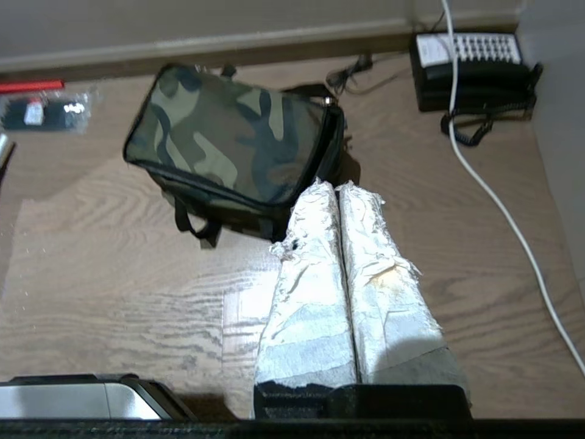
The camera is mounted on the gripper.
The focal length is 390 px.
closest to lens, the spot at (x=63, y=82) or the spot at (x=117, y=281) = spot at (x=117, y=281)
camera depth of the spot at (x=457, y=251) (cm) = 67.6
distance from camera to the spot at (x=238, y=109) (cm) = 62.0
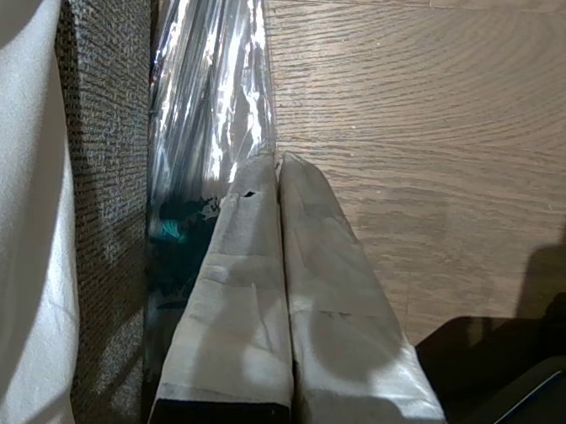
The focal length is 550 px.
camera depth of the spot at (x=276, y=55) (cm) = 53.4
distance from camera to the spot at (x=216, y=145) (cm) = 47.5
